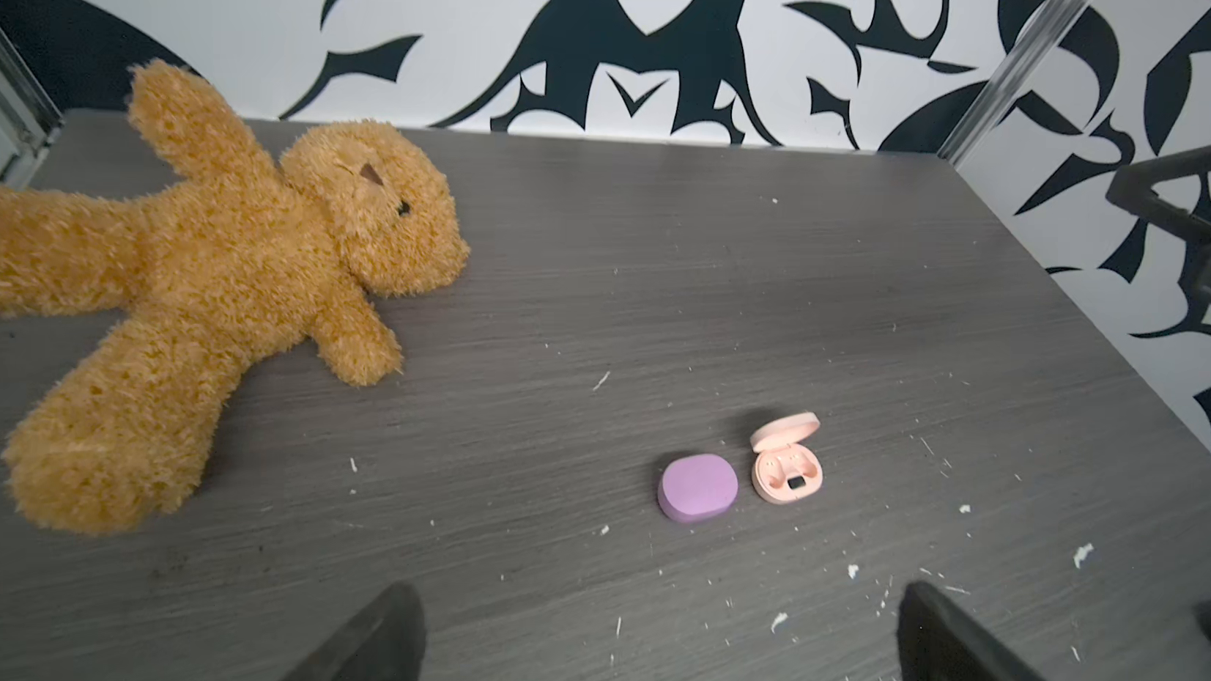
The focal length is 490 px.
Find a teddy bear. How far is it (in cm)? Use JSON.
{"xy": [242, 263], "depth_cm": 31.9}
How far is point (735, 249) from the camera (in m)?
0.57
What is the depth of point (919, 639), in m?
0.09
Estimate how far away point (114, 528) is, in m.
0.25
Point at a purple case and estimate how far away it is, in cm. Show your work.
Pixel: (697, 492)
Edge pixels: (658, 497), (736, 477)
Span in pixels = √((736 - 658)² + (497 - 477)²) = 81 px
Physical span ≈ 6.2 cm
Depth = focal length × physical span / span in pixels = 490 × 6.2 / 81 = 37.5 cm
